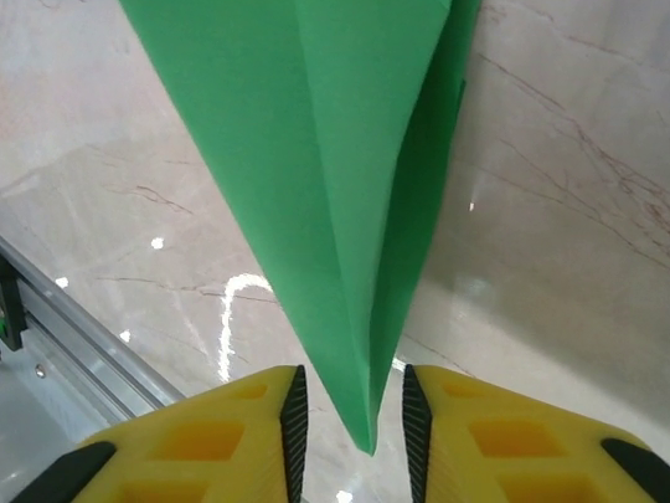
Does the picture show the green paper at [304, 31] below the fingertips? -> No.
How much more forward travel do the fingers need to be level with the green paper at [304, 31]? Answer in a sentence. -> To be level with the green paper at [304, 31], the gripper must still advance 0.034 metres.
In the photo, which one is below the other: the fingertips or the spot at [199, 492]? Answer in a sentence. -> In the photo, the spot at [199, 492] is below the fingertips.
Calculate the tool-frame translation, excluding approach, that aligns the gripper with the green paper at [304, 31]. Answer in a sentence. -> The gripper should go 0.010 metres to the left and 0.061 metres up.
